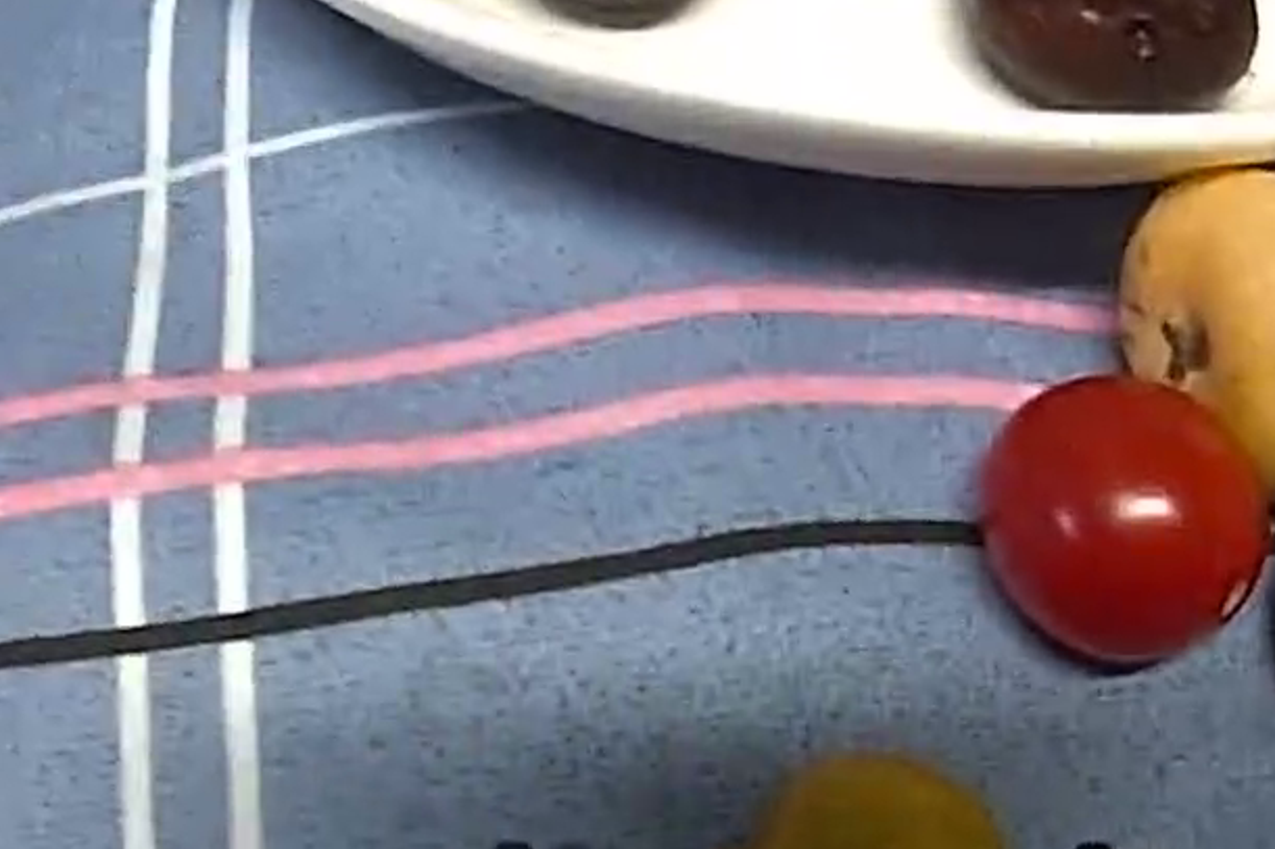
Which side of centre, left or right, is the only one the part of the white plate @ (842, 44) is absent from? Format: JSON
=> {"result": "left"}
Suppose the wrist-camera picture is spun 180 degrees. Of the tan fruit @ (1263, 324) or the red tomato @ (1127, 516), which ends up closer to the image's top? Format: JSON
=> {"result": "the red tomato"}
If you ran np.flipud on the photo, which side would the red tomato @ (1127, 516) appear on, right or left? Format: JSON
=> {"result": "right"}
